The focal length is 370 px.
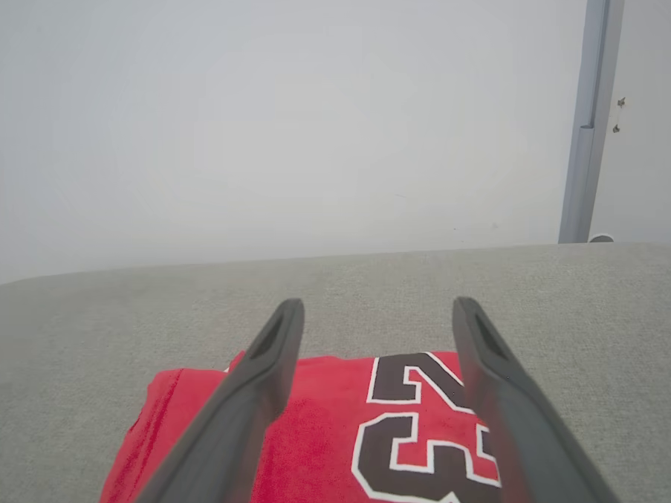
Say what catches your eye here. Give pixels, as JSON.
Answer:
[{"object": "garment", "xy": [341, 438]}]

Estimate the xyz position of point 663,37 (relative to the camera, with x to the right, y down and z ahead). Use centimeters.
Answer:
(43.9, -28.8, 42.9)

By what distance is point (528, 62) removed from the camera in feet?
1.578

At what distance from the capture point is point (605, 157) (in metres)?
0.524

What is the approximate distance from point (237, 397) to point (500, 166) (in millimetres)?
585

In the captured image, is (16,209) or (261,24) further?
(16,209)

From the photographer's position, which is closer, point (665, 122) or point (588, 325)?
point (588, 325)

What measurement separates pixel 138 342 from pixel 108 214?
1.278 feet

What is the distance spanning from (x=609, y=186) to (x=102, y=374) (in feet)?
2.340

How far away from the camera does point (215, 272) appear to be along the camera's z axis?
49.3cm

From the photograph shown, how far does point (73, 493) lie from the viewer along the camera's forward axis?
250 mm

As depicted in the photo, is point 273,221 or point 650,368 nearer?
point 650,368

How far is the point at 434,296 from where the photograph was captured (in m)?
0.351

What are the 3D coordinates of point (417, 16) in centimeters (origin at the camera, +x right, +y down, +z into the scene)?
(11.1, -31.9, 47.6)

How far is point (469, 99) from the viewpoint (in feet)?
1.700

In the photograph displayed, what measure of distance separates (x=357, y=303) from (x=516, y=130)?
0.384m

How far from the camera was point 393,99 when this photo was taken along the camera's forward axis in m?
0.535

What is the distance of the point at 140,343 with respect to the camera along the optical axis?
37.5 cm
